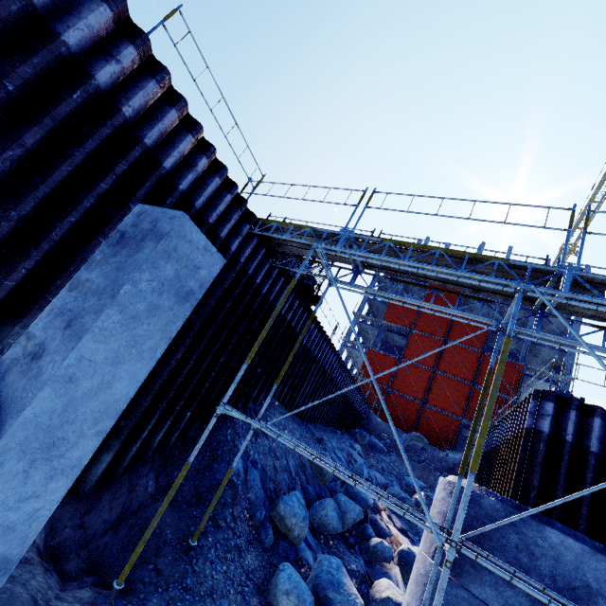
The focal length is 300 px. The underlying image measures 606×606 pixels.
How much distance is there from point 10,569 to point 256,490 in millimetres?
7434

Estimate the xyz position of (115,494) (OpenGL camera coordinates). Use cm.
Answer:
(-399, -409, -646)

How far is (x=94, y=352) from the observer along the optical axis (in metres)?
1.99

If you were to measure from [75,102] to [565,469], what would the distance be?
12.9m

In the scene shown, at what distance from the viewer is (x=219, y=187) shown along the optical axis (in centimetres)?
713

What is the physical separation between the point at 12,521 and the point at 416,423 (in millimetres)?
35606

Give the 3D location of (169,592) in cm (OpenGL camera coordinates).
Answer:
(-230, -496, -520)

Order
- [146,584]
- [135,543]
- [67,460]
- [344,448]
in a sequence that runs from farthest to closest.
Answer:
1. [344,448]
2. [135,543]
3. [146,584]
4. [67,460]

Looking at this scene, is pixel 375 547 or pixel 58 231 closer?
pixel 58 231

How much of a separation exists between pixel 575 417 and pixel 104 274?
11340 millimetres

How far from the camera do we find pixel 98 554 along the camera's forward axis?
5.63 metres

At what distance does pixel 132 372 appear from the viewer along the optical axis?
2.26 metres

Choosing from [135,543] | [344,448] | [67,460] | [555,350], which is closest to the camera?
[67,460]

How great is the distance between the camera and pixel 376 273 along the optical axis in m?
46.1

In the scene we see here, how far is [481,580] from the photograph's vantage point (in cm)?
506

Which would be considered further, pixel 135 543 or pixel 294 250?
pixel 294 250

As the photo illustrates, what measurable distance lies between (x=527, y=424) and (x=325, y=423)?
36.3 feet

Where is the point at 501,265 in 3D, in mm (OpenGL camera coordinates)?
(3678, 693, -5617)

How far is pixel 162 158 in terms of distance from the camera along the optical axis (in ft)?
18.8

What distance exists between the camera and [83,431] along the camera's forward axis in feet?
6.79

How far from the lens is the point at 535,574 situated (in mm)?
4785

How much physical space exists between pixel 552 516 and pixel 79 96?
42.6 feet

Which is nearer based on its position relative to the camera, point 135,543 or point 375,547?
point 135,543
